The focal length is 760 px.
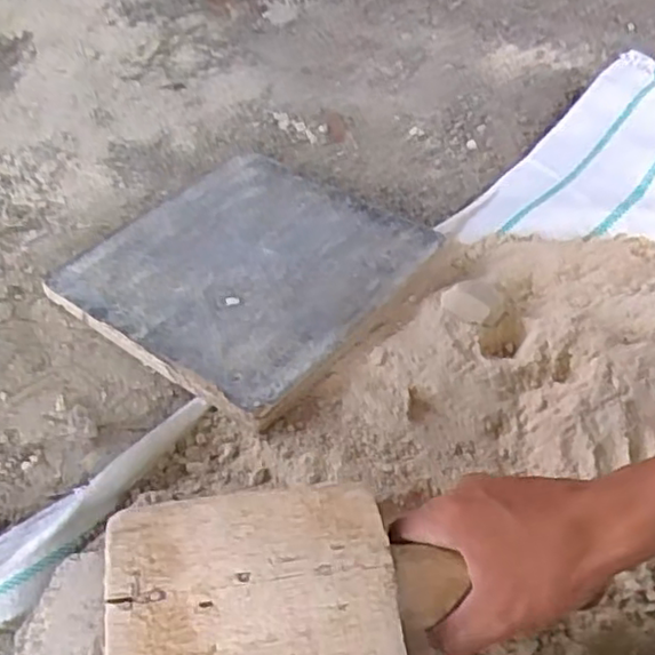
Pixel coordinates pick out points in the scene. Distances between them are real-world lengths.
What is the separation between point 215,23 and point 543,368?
0.55m

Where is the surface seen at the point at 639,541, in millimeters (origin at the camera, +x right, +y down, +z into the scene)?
(142, 97, 343)

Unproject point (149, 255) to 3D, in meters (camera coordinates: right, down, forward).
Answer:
(-0.148, -0.060, 0.629)

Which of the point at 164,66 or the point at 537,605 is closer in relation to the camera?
the point at 537,605

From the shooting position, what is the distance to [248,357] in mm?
550

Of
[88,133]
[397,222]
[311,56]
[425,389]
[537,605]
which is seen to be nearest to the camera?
[537,605]

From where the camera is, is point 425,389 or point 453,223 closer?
point 425,389

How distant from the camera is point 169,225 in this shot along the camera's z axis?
65.2 cm

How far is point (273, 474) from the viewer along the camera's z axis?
1.642 feet

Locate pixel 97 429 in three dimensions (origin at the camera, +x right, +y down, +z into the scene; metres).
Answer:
(-0.167, 0.074, 0.544)

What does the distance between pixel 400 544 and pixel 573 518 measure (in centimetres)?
9.3

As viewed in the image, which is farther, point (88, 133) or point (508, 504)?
point (88, 133)

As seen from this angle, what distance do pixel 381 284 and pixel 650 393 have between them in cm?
21.2

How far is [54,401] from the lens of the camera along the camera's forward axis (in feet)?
1.83

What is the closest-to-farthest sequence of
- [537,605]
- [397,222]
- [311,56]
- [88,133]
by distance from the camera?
[537,605] → [397,222] → [88,133] → [311,56]

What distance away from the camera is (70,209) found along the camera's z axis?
676 millimetres

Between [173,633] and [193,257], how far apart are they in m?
0.34

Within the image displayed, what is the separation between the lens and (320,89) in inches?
31.92

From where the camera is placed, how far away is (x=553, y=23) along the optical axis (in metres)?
0.92

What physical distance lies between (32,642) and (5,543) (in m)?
0.09

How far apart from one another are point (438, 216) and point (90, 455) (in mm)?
382

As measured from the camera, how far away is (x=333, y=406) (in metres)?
0.54

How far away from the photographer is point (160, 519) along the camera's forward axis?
15.20 inches
